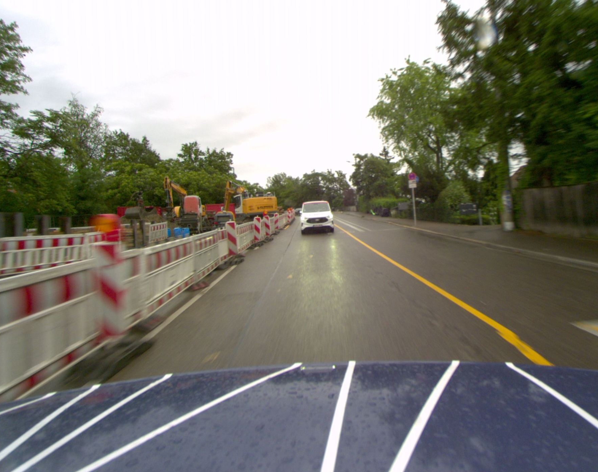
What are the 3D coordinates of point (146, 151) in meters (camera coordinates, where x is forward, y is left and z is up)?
(42.49, 18.80, 11.04)

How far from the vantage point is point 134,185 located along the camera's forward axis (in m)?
37.3

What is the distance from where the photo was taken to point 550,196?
877cm

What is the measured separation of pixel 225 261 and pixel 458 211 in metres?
13.9

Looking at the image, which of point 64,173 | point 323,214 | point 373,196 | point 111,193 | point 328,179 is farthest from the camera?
point 328,179

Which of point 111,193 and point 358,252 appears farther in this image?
point 111,193

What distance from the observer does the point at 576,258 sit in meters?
6.32

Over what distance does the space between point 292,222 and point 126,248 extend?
16.9 meters

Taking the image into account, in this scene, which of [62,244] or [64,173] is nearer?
[62,244]

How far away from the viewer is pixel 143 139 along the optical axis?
140ft

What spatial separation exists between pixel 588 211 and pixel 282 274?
29.2ft

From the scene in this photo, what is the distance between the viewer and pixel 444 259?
8.19 meters

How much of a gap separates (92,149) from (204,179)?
12781mm

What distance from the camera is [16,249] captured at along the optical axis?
383 inches

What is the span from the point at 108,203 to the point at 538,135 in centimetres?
3676

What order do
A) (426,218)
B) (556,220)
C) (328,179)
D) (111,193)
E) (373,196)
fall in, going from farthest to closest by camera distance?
(328,179) → (373,196) → (111,193) → (426,218) → (556,220)

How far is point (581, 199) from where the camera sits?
7.67 meters

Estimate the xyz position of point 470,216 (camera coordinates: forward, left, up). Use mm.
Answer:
(16668, -10279, 1112)

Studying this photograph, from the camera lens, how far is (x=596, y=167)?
6817mm

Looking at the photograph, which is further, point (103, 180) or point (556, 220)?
point (103, 180)

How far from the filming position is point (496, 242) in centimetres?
940

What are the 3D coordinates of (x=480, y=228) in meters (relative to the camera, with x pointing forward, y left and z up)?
(13.74, -8.98, 0.34)

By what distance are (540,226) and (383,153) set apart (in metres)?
53.1
